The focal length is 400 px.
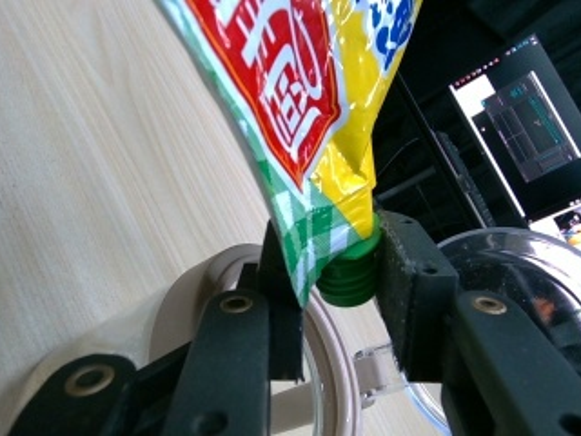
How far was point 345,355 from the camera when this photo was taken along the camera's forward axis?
149 mm

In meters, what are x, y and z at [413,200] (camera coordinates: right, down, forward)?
(0.583, -0.082, 1.851)

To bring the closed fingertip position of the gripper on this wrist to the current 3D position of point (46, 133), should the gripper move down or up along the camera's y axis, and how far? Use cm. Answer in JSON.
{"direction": "up", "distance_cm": 5.0}

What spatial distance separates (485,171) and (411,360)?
74.57 inches

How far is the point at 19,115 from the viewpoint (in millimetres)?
198

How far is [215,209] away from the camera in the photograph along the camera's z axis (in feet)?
0.96

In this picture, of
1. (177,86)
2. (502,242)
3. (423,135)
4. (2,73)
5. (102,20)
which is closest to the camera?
(502,242)

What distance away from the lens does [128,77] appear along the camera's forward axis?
283mm

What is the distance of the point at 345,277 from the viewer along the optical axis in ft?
0.30

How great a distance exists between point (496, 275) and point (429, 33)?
2.18 meters

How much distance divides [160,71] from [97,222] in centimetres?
16.8

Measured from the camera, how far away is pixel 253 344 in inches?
2.45

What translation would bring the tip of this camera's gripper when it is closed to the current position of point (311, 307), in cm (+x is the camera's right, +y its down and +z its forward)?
(-0.5, 2.8, 3.9)

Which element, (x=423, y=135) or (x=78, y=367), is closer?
(x=78, y=367)

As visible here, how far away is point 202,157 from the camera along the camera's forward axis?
12.32 inches

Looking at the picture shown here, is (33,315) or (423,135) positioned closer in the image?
(33,315)

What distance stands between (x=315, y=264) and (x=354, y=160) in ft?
0.07

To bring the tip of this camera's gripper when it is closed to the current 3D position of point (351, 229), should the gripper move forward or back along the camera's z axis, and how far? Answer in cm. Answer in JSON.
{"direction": "back", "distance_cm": 2.6}

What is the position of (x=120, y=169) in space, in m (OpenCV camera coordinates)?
(-0.100, -0.028, 0.236)

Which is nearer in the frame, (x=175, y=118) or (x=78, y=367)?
(x=78, y=367)

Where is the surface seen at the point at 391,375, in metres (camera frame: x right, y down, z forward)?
(0.039, 0.061, 0.150)

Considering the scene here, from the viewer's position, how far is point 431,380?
0.264 feet

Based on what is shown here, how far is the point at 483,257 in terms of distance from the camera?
0.499 feet

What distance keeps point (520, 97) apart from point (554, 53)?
707mm

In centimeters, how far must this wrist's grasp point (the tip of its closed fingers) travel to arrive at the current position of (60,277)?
13.3

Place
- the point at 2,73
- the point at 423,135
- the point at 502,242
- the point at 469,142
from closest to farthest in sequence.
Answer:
1. the point at 502,242
2. the point at 2,73
3. the point at 423,135
4. the point at 469,142

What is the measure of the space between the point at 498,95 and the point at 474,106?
99mm
